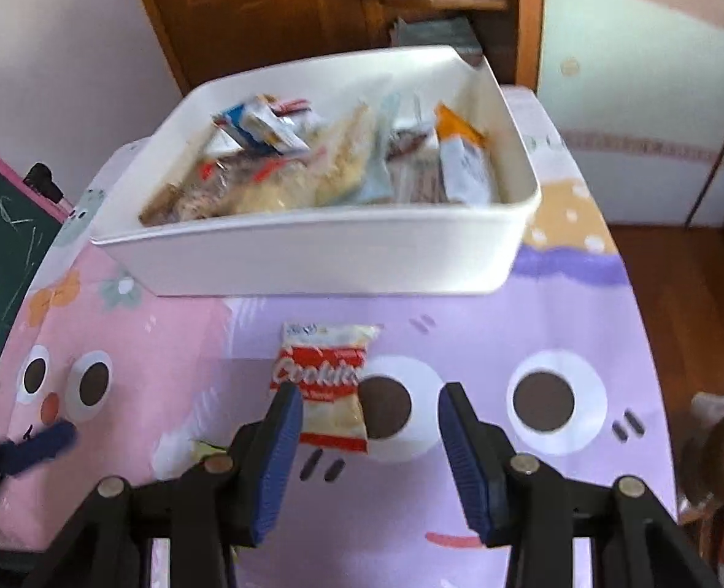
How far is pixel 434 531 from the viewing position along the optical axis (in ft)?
0.56

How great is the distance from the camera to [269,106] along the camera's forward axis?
0.968 feet

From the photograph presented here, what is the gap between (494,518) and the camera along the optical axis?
0.06m

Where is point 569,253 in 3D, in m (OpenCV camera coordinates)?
(0.158, -0.031, 0.254)

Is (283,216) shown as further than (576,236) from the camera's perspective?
No

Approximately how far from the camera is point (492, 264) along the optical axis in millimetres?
215

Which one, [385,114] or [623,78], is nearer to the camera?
[385,114]

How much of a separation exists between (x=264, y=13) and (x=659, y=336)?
5.697 feet

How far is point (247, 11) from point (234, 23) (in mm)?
76

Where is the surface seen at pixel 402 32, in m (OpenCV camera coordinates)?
(0.128, -0.862, 1.013)

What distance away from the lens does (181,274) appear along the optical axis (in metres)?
0.26

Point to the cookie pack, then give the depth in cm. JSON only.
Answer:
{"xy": [321, 387], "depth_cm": 21.3}

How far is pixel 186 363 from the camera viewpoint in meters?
0.26

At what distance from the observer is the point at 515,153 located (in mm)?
213

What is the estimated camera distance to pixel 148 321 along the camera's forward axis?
28.3 cm

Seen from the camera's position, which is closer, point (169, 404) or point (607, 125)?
point (169, 404)

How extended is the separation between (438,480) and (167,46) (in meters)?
1.73

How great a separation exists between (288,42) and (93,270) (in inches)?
50.81
